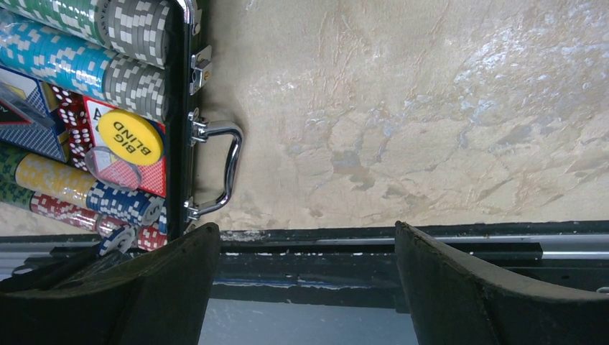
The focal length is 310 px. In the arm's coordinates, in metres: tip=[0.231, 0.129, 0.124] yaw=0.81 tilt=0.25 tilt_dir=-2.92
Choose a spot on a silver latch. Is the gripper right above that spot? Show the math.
Silver latch: pixel (202, 57)
Going straight down, the gripper lands at: (339, 116)
Offset right in the picture: about -0.087 m
Offset up in the picture: about 0.047 m
Picture right, in the arm's axes = (cos(yaw), sin(yaw)) = (cos(0.81), sin(0.81)) = (0.689, 0.724)
Picture up, in the arm's axes = (-sin(yaw), cos(yaw)) = (-0.724, 0.689)
Move = offset right * picture right + offset up * picture up = -0.087 * (0.689, 0.724) + 0.047 * (-0.724, 0.689) = (-0.094, -0.031) m
New position = tip + move = (0.231, 0.129) + (-0.094, -0.031) = (0.137, 0.098) m
Distance to move = sqrt((-0.094)^2 + (-0.031)^2) = 0.099 m
Lined up (within 0.02 m)? 0.099 >= 0.02, so no
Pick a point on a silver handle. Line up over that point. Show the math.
Silver handle: pixel (216, 129)
Going straight down, the gripper lands at: (339, 116)
Offset right in the picture: about -0.091 m
Offset up in the picture: about -0.008 m
Picture right, in the arm's axes = (cos(yaw), sin(yaw)) = (cos(0.81), sin(0.81)) = (0.689, 0.724)
Picture up, in the arm's axes = (-sin(yaw), cos(yaw)) = (-0.724, 0.689)
Move = offset right * picture right + offset up * picture up = -0.091 * (0.689, 0.724) + (-0.008) * (-0.724, 0.689) = (-0.057, -0.071) m
New position = tip + move = (0.231, 0.129) + (-0.057, -0.071) = (0.174, 0.058) m
Distance to move = sqrt((-0.057)^2 + (-0.071)^2) = 0.091 m
Lined up before moving (within 0.02 m)? 0.091 >= 0.02, so no
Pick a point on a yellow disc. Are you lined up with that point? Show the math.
Yellow disc: pixel (130, 136)
Going straight down, the gripper lands at: (339, 116)
Offset right in the picture: about -0.154 m
Offset up in the picture: about -0.011 m
Picture right, in the arm's axes = (cos(yaw), sin(yaw)) = (cos(0.81), sin(0.81)) = (0.689, 0.724)
Picture up, in the arm's axes = (-sin(yaw), cos(yaw)) = (-0.724, 0.689)
Move = offset right * picture right + offset up * picture up = -0.154 * (0.689, 0.724) + (-0.011) * (-0.724, 0.689) = (-0.098, -0.119) m
New position = tip + move = (0.231, 0.129) + (-0.098, -0.119) = (0.133, 0.010) m
Distance to move = sqrt((-0.098)^2 + (-0.119)^2) = 0.154 m
Lined up (within 0.02 m)? 0.154 >= 0.02, so no
